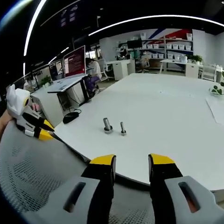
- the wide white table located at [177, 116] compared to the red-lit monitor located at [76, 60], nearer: The wide white table.
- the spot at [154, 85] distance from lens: 74.9 cm.
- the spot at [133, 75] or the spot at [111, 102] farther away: The spot at [133, 75].
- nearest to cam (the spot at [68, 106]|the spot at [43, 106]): The spot at [43, 106].
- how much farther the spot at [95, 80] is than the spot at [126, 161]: 235.5 cm.
